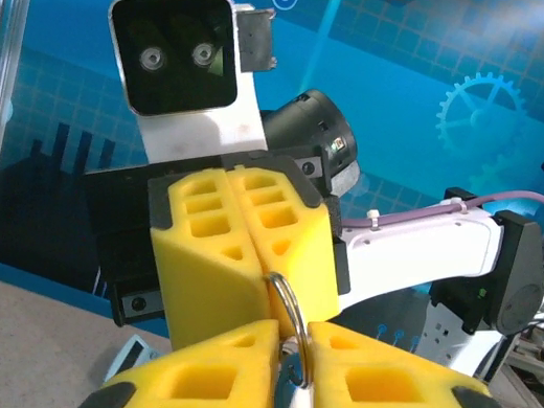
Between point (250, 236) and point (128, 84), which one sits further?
point (128, 84)

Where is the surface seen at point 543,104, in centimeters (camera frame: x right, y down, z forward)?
(46.6, -17.1, 67.2)

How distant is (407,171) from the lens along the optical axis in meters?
0.716

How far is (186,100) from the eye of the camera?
0.159m

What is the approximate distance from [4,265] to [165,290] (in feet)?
2.832

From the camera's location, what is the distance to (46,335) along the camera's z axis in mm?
662

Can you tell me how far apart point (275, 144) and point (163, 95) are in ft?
0.314

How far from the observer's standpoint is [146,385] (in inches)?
2.56

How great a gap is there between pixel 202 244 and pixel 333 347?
0.138 feet

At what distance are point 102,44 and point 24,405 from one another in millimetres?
552

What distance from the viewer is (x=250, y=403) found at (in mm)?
60

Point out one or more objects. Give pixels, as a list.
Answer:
- keyring (292, 319)

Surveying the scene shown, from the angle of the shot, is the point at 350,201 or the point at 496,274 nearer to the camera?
the point at 496,274

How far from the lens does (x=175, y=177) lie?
0.465ft

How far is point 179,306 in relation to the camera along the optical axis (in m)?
0.106

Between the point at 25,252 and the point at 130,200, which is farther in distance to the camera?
the point at 25,252

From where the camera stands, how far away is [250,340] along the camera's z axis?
0.081m

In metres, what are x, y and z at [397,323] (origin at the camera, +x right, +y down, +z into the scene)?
(0.245, 0.234, 0.792)
